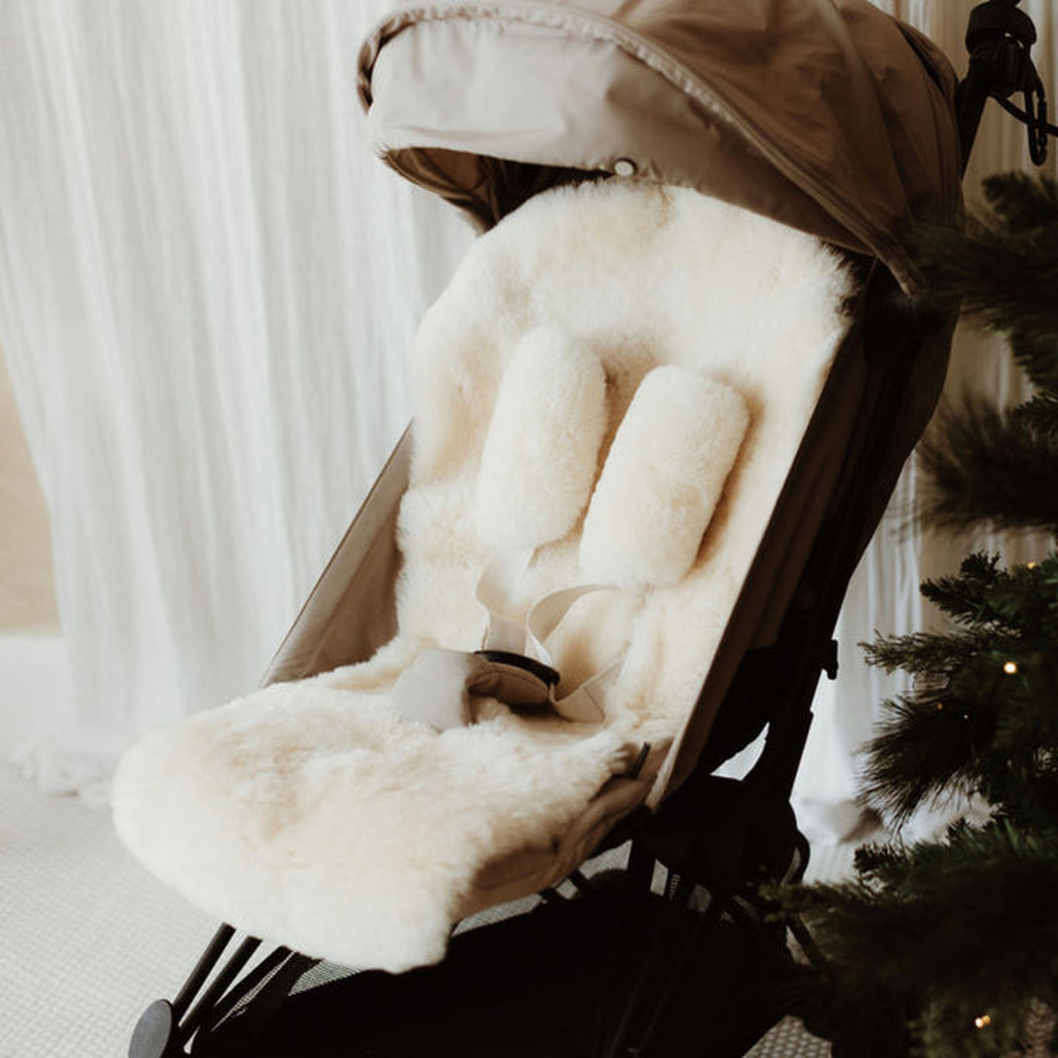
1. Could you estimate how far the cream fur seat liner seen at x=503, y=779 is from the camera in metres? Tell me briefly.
It's roughly 1.157 m from the lens.
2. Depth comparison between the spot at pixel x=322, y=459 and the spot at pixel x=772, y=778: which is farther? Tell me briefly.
That would be the spot at pixel x=322, y=459.
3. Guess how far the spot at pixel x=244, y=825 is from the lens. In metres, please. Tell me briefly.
That's 1.113 m.
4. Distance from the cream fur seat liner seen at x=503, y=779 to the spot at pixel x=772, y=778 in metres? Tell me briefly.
0.186 m
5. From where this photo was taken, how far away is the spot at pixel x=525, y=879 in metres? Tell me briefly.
The spot at pixel x=525, y=879 sits about 1.109 m away.
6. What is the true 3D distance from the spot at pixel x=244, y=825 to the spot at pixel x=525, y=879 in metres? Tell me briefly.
Best guess: 0.182 m.
